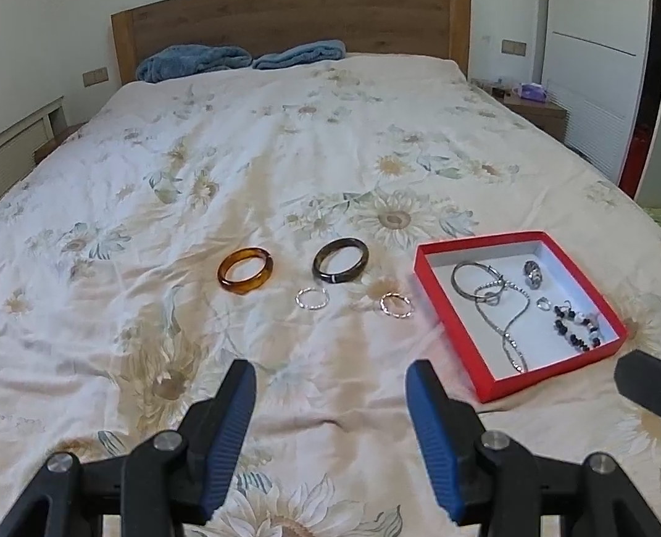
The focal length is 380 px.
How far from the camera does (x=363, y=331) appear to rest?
41.2 cm

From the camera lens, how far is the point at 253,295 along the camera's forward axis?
462 millimetres

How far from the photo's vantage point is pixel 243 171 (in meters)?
0.671

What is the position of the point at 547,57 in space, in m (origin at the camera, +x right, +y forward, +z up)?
(1.253, 1.677, 1.219)

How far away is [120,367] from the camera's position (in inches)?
13.46

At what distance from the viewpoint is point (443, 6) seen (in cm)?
155.7

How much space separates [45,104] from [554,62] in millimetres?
2875

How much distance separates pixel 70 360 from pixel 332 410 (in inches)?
11.54

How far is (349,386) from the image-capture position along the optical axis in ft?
1.151

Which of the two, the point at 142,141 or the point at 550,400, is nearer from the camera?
the point at 550,400

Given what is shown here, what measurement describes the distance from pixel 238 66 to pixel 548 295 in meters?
1.542

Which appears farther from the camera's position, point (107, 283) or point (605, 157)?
point (605, 157)

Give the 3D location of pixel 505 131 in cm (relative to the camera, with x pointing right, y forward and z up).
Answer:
(48.8, 93.1, 38.2)

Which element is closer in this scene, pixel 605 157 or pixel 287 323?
pixel 287 323

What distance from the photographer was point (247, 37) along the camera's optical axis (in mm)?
1595

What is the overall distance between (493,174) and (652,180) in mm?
1295

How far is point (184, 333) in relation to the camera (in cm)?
40.7

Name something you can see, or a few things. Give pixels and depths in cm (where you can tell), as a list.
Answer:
- red box [516, 313]: 41.4 cm
- dark bangle [340, 259]
- bed [91, 199]: 70.1 cm
- orange bangle [246, 271]
